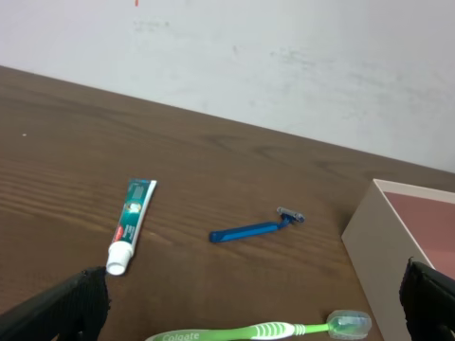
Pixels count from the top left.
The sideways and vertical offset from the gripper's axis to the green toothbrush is 9 centimetres right and 17 centimetres down.
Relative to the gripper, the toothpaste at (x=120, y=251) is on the left.
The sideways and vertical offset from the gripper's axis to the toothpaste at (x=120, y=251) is 11 centimetres left and 11 centimetres down.
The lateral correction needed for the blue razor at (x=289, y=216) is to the right.
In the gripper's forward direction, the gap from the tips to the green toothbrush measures 11 centimetres.
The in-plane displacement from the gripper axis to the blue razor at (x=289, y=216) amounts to 5 centimetres right and 15 centimetres down.
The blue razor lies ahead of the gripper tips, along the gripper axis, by 25 centimetres.
